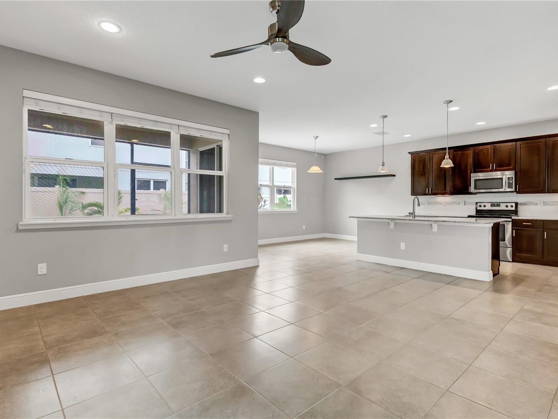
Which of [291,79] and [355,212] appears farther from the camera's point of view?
[355,212]

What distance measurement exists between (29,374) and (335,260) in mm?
4819

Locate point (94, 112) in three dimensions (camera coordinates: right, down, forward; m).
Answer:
(-2.29, -1.20, 3.70)

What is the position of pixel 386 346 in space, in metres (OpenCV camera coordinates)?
(0.87, 1.11, 2.43)

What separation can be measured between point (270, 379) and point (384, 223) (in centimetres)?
435

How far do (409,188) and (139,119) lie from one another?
6552mm

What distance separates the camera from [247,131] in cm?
530

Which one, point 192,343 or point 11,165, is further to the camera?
point 11,165

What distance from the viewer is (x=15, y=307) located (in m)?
3.21

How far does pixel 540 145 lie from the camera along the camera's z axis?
5.68 meters

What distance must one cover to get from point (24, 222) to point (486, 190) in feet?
25.4

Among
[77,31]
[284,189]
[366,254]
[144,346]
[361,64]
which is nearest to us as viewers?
[144,346]

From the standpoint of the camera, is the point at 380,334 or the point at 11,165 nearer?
the point at 380,334

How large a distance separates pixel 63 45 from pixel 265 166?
5681 millimetres

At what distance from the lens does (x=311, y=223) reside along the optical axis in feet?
31.5

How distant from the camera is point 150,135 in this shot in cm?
422

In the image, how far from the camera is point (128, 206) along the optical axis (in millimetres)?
4027

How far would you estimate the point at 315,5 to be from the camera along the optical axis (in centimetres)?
246

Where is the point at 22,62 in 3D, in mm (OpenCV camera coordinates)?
(-2792, -1598, 3253)

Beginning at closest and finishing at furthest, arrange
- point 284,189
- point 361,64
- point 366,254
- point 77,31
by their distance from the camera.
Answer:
point 77,31, point 361,64, point 366,254, point 284,189

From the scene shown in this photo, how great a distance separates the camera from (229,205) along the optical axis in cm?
506

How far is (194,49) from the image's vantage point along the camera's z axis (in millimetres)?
3185

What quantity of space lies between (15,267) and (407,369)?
3929 millimetres
